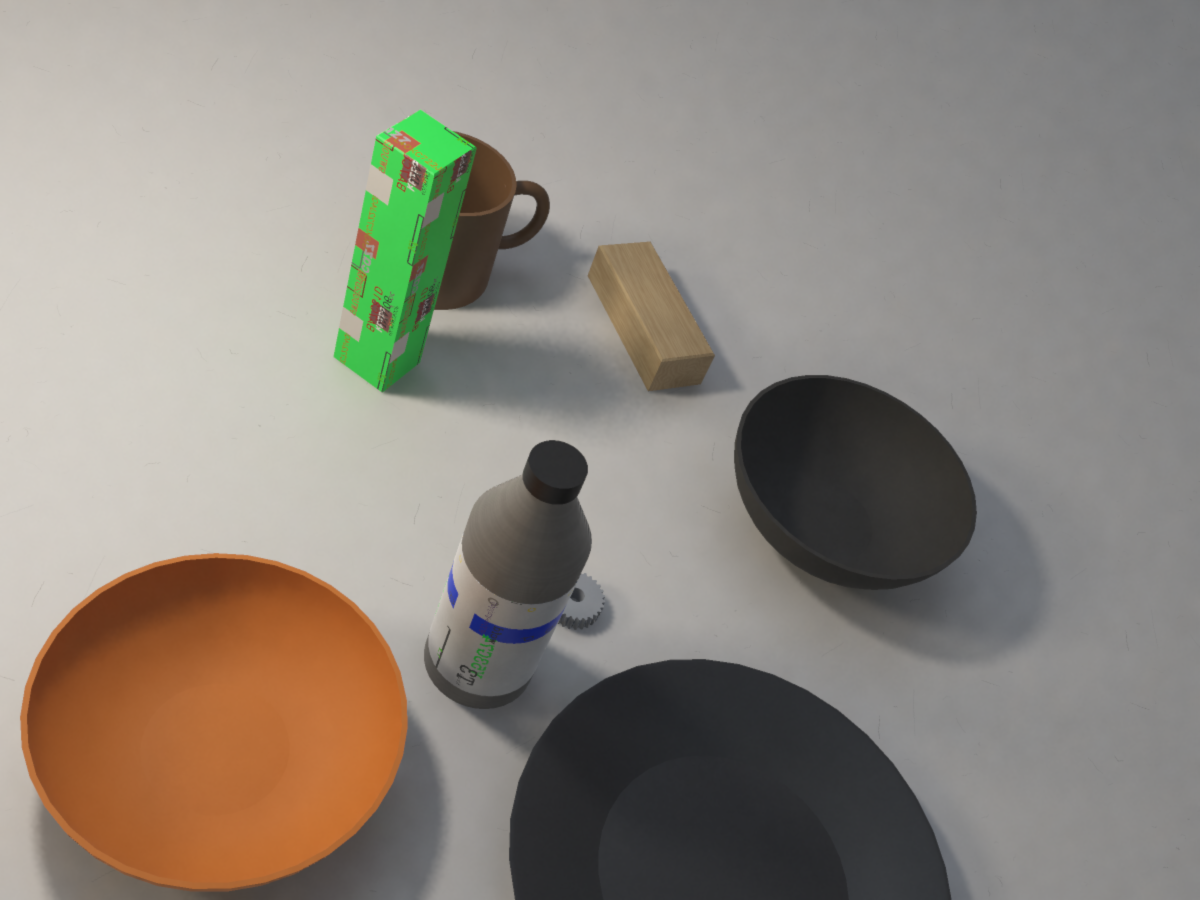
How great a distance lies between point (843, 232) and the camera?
1.17 m

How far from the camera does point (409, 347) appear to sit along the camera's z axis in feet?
2.98

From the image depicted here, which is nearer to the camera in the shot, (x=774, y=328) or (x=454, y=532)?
(x=454, y=532)

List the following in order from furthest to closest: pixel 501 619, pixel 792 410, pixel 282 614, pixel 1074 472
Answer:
pixel 1074 472
pixel 792 410
pixel 282 614
pixel 501 619

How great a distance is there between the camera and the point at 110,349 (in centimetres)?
87.7

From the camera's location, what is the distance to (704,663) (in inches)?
32.37

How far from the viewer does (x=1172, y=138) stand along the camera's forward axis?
1432mm

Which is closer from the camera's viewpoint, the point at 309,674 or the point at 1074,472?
the point at 309,674

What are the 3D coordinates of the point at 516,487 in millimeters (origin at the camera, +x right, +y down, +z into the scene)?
(-42, 19, 686)

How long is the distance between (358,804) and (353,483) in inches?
9.02

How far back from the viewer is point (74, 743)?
0.69 metres

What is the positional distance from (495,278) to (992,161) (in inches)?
21.85

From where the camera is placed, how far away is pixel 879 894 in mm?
773

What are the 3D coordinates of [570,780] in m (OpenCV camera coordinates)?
(-0.016, 0.182, 0.760)

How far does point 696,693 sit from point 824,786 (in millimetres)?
92

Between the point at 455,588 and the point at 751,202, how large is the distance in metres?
0.55

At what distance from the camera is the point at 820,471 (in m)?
0.98
